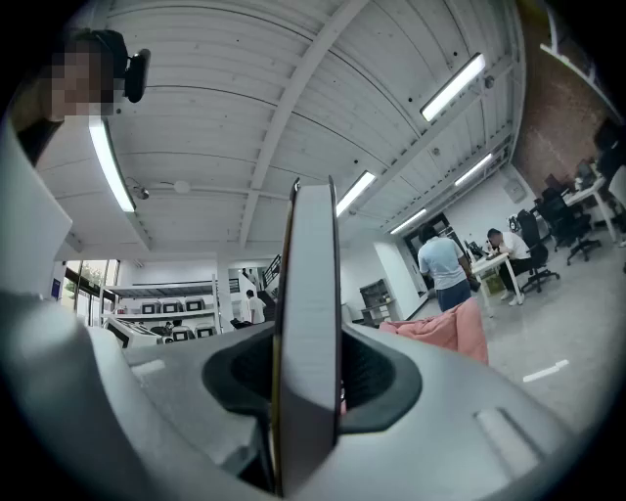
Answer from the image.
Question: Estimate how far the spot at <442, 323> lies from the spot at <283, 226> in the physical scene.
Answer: approx. 303.8 centimetres

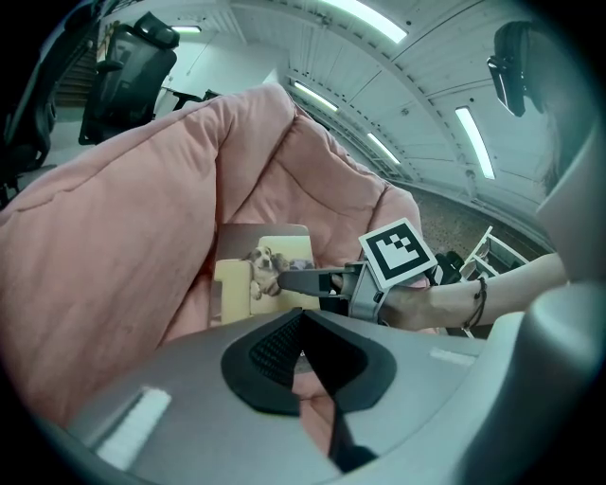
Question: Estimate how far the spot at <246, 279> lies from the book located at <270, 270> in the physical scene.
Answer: approx. 4.0 centimetres

